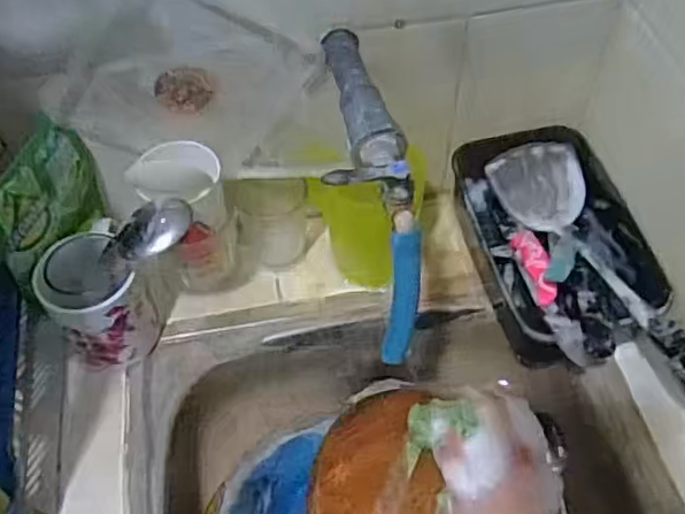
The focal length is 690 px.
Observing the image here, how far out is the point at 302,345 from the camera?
26.56 inches

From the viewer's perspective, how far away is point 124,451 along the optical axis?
58.4cm

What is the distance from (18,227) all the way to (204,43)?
20.1 centimetres

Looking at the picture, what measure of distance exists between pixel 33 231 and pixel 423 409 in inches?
13.31

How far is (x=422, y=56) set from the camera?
0.60 meters

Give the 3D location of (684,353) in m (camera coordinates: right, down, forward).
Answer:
(0.259, 0.073, 0.512)

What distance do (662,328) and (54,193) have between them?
0.50 metres

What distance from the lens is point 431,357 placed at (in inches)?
28.49

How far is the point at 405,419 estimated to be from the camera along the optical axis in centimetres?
49.9

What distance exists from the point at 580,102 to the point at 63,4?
1.521 ft

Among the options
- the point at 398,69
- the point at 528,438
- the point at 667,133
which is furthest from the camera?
the point at 398,69

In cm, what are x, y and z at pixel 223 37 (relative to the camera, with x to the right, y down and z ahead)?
(-9.3, -17.2, 54.0)

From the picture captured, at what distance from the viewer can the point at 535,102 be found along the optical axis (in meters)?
0.66

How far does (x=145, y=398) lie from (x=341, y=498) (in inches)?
9.66

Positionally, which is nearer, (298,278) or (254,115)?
(254,115)

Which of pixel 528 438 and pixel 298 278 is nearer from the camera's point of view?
pixel 528 438

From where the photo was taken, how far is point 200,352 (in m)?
0.64

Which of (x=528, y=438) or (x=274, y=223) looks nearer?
(x=528, y=438)

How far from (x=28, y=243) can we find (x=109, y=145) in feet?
0.36

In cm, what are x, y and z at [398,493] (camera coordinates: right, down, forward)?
(3.7, 15.8, 46.0)

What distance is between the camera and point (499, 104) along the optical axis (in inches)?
25.79

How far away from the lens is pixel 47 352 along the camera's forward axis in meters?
0.64

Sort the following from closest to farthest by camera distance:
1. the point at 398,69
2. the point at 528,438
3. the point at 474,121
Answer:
1. the point at 528,438
2. the point at 398,69
3. the point at 474,121
